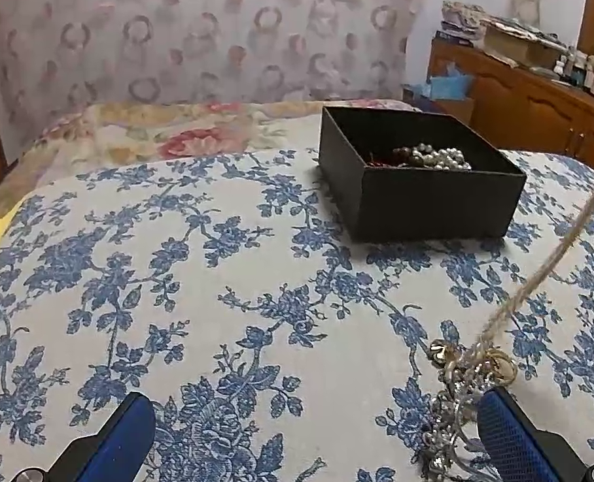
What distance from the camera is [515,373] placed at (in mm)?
183

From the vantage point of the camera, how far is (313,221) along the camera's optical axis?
11.53 inches

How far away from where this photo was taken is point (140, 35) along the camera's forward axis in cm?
170.2

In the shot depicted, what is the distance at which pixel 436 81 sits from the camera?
1784mm

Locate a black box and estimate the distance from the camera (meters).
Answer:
(417, 179), 0.245 meters

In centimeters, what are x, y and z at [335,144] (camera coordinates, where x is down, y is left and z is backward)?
(-7.3, -2.9, -29.6)

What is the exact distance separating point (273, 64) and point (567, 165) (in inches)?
71.11

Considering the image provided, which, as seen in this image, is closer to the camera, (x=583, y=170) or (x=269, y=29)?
(x=583, y=170)

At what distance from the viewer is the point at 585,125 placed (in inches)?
47.72

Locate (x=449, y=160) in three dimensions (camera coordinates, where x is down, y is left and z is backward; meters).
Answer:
(-0.073, -0.133, -0.332)

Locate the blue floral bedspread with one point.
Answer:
(201, 293)

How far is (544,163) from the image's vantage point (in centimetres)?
43.7

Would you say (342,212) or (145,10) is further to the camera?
(145,10)

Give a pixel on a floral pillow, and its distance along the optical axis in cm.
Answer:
[161,130], 120.0 cm

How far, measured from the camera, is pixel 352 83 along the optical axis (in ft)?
6.949

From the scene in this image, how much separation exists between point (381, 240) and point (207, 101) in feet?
6.437

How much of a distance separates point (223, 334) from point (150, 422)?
0.101m

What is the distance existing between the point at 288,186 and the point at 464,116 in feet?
5.934

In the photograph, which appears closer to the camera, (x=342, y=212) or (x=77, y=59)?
(x=342, y=212)

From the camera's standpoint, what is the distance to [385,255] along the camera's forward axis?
0.262 meters

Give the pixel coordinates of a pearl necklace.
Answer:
(567,243)

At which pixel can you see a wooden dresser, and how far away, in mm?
(579, 111), 1227 mm
